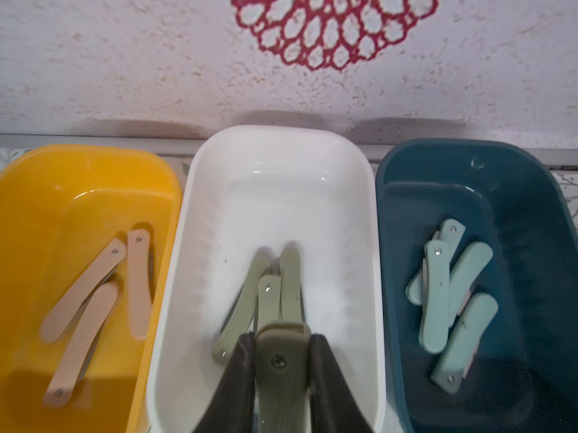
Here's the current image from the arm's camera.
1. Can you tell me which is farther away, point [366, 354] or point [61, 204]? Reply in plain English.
The farther one is point [61, 204].
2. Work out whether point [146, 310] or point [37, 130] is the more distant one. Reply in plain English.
Point [37, 130], it's more distant.
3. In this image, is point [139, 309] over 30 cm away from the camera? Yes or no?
no
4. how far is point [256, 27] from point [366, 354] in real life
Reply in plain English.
approx 26.4 cm
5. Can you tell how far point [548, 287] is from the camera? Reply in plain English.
Maybe 22.5 cm.
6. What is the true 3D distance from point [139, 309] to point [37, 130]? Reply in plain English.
My estimate is 27.9 cm.
